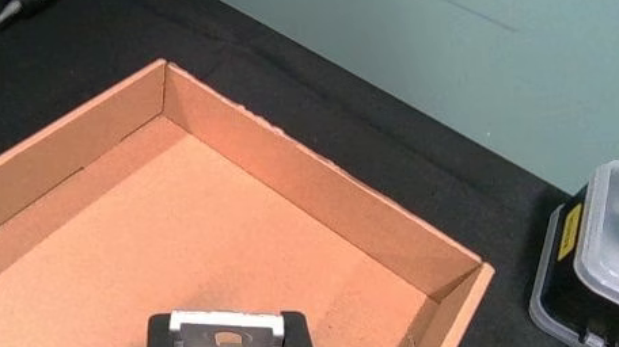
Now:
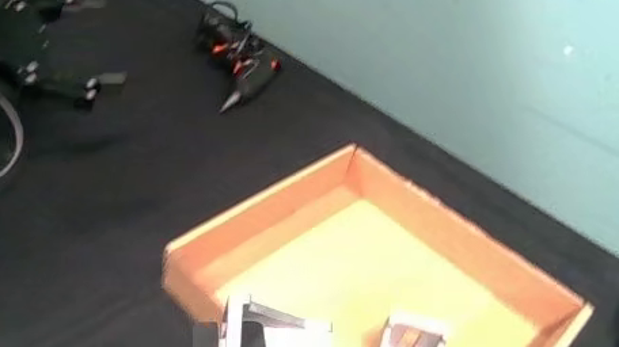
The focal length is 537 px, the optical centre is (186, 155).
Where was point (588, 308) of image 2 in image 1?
[489, 268]
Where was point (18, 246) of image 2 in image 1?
out of view
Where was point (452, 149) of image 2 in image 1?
[338, 47]
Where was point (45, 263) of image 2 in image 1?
out of view
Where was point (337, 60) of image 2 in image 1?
out of view
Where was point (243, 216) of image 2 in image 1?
out of view
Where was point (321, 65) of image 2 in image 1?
out of view
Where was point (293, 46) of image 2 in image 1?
out of view
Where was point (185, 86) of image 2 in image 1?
out of view
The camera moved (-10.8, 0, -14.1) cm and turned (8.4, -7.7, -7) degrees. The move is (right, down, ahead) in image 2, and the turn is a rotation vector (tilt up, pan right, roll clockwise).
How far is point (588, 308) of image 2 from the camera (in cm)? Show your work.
Match in image 1: (489, 268)
Lens distortion: small
Without the rotation = (489, 268) rotated by (-8.4, 7.7, 7) degrees = (588, 416)
Shift in y = 416 - 308 = 108 px
Pixels from centre = 416 - 155 = 261 px
Depth = (focal length · move down - pixels from centre · move ahead) / shift = (537 · 0 - 261 · (-14.1)) / 108 = (0 - (-3680.1)) / 108 = 3680.1 / 108 = 34.1 cm
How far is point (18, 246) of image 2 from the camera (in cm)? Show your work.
Match in image 1: out of view, so can't triangulate
Depth by eye ≈ 38.5 cm
